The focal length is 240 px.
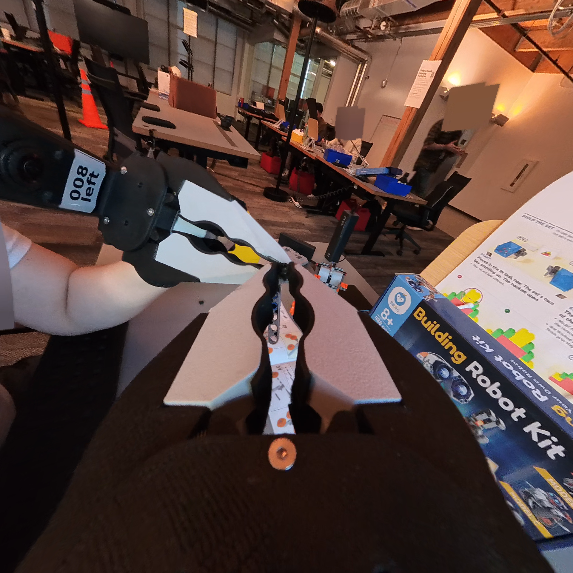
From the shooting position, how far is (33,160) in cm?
13.0

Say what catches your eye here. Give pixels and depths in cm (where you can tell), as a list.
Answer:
- white instruction sheet (527,279): 36.5 cm
- grey perforated beam (274,322)
- blue kit box (483,387): 29.0 cm

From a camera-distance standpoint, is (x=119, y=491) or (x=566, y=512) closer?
(x=119, y=491)

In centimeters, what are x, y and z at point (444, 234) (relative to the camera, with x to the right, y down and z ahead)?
(291.8, -96.4, 444.8)

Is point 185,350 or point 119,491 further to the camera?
point 185,350

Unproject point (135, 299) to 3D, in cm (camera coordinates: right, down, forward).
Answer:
(-22.9, 2.0, 36.5)

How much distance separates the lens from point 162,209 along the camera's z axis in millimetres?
176

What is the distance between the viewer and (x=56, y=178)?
14.6cm

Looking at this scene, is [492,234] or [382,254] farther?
[382,254]

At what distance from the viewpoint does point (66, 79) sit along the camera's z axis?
14.160 feet

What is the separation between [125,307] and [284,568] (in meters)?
0.412

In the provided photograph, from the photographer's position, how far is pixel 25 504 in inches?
9.46

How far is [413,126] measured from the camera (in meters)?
3.063

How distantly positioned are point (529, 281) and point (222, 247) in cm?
45.1

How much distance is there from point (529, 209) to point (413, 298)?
0.765 ft

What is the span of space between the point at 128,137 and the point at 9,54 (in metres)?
4.473

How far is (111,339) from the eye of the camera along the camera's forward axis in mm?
399

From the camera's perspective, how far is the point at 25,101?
3907 millimetres
